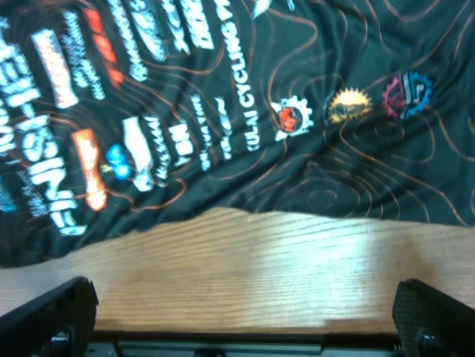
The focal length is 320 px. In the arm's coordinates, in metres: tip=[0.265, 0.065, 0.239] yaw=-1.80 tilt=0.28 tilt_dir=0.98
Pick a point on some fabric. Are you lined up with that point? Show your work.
Fabric: pixel (136, 113)
Going straight down, the gripper lands at: (310, 136)
Error right in the picture ≈ -0.194 m
Error up in the picture ≈ 0.014 m
Picture right, in the arm's axes = (cos(yaw), sin(yaw)) = (cos(-1.80), sin(-1.80)) = (-0.227, -0.974)
Picture up, in the arm's axes = (-sin(yaw), cos(yaw)) = (0.974, -0.227)
Move = error right · picture right + error up · picture up = -0.194 · (-0.227, -0.974) + 0.014 · (0.974, -0.227) = (0.058, 0.186) m
Goal = tip + move = (0.265, 0.065) + (0.058, 0.186) = (0.323, 0.251) m
Length of the move = √(0.058² + 0.186²) = 0.195 m
Lined up (within 0.02 m)? 0.195 ≥ 0.02, so no
